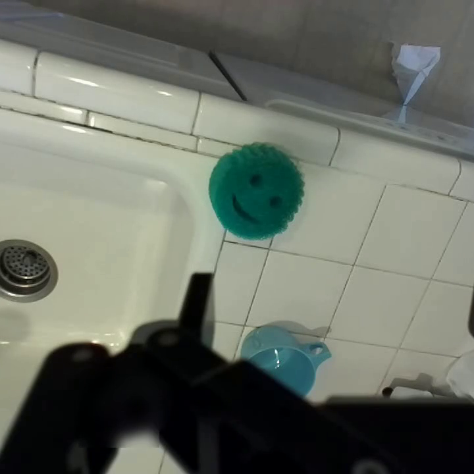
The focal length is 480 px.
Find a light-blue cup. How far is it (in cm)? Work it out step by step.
Pixel: (289, 359)
Edges: (250, 333), (315, 371)
Span in the image = sqrt((315 - 250)^2 + (371 - 333)^2) = 75 px
True span: about 9.3 cm
Depth = focal length * true span / span in the image = 480 * 9.3 / 75 = 59.5 cm
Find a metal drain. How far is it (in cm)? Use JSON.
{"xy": [17, 264], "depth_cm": 75.1}
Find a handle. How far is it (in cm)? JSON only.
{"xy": [318, 353], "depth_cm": 57.9}
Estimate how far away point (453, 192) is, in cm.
59.3
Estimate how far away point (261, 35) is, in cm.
112.2
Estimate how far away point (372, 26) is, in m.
1.181
